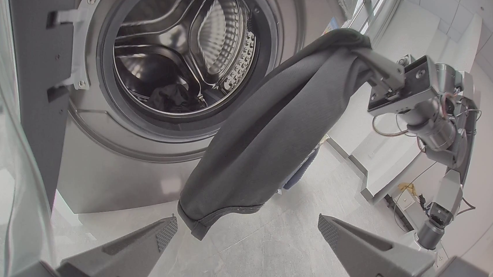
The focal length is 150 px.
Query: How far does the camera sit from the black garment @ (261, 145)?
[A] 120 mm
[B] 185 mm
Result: A
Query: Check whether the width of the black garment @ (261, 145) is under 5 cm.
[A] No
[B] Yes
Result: A
